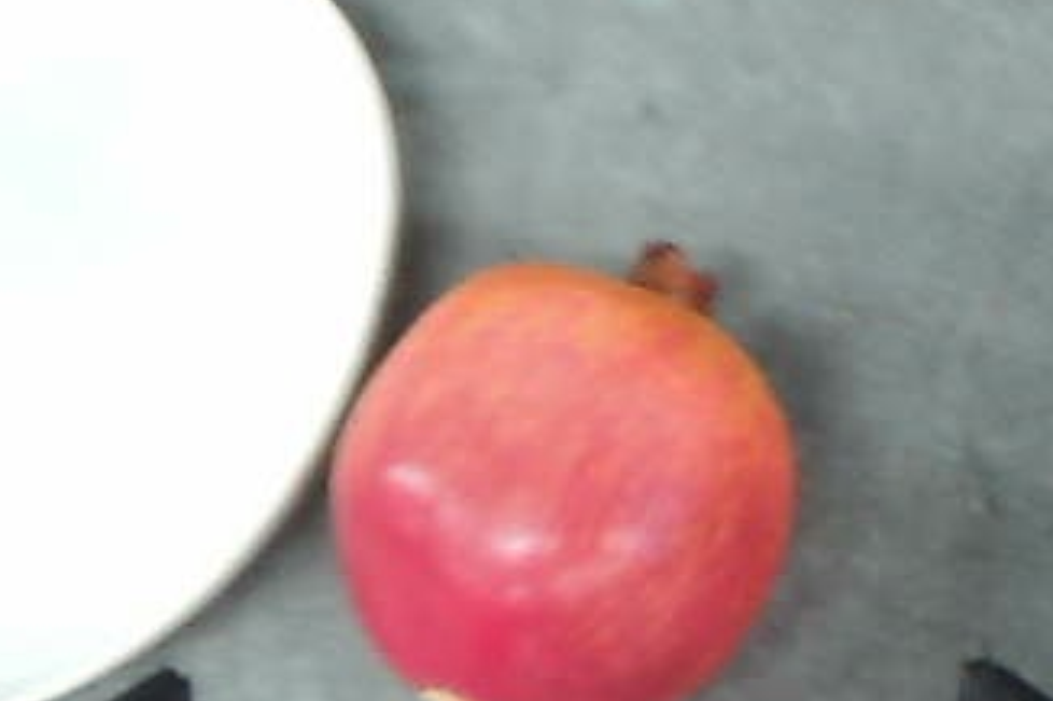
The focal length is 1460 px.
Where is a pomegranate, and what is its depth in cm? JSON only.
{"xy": [560, 495], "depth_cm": 21.6}
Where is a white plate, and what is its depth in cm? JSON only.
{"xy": [14, 285], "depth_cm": 35.7}
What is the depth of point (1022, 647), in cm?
25.4
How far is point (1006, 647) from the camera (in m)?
0.255
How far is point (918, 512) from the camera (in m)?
0.267
